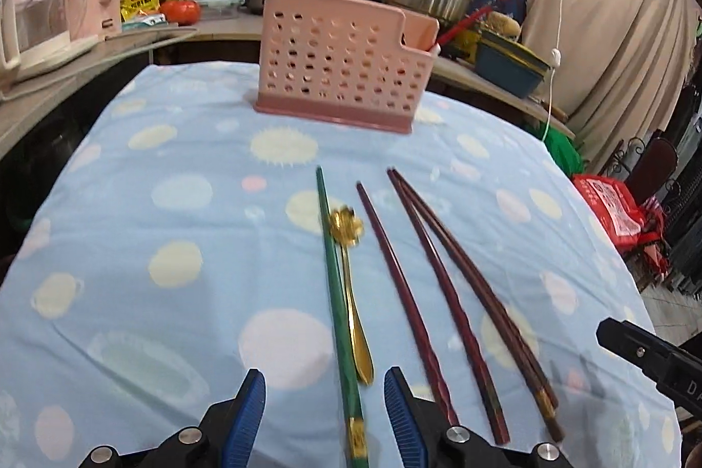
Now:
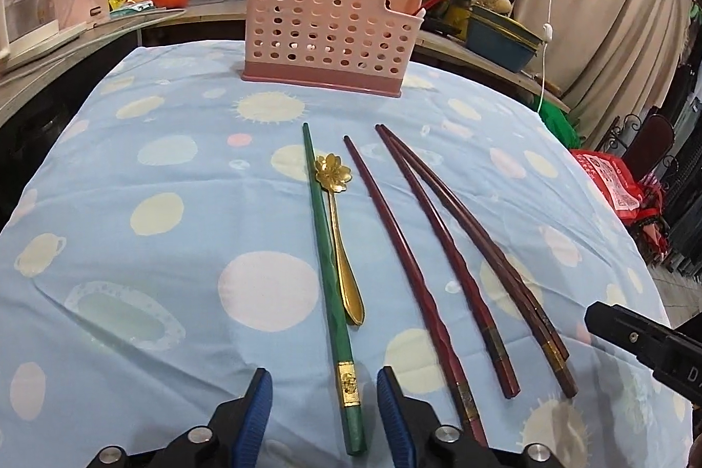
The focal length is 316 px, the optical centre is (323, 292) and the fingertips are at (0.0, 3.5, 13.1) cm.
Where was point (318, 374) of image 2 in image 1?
[330, 429]
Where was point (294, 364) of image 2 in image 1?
[308, 419]
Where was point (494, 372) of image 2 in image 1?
[488, 424]
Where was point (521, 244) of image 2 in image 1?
[521, 294]
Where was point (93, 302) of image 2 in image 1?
[117, 353]
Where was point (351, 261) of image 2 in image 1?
[362, 321]
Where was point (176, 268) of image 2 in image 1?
[197, 324]
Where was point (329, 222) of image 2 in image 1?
[342, 279]
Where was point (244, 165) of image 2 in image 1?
[259, 214]
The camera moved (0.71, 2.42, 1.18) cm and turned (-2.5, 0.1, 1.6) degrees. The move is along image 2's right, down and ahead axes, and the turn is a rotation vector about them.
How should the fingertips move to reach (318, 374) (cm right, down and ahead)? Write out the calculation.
In image 1: (330, 429)
Lens distortion: too large to triangulate
Depth by eye ≈ 13.3 cm
Right of the camera = (x − centre x) × depth / focal length = (318 − 323) × 13.3 / 316 = -0.2 cm
Down from the camera = (y − centre y) × depth / focal length = (374 − 292) × 13.3 / 316 = 3.5 cm
Offset = (right, down, depth) − fingertips = (-0.2, 3.5, 13.3) − (0.0, 3.5, 13.1) = (-0.2, 0.0, 0.2) cm
Between the fingers? yes
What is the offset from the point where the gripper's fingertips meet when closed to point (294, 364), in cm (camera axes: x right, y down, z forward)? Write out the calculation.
In image 1: (308, 419)
Lens distortion: too large to triangulate
Depth by eye ≈ 13.3 cm
Right of the camera = (x − centre x) × depth / focal length = (294 − 323) × 13.3 / 316 = -1.2 cm
Down from the camera = (y − centre y) × depth / focal length = (364 − 292) × 13.3 / 316 = 3.0 cm
Offset = (right, down, depth) − fingertips = (-1.2, 3.0, 13.3) − (0.0, 3.5, 13.1) = (-1.2, -0.5, 0.2) cm
Between the fingers? yes
